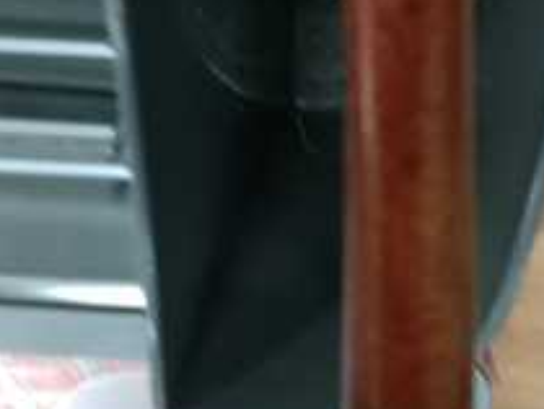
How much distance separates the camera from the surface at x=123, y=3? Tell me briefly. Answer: About 0.095 m.
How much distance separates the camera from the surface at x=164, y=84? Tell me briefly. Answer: About 0.114 m.
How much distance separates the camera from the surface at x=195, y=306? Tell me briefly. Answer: About 0.148 m.
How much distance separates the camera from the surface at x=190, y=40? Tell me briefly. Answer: About 0.124 m.
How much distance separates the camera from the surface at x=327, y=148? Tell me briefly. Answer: About 0.204 m.
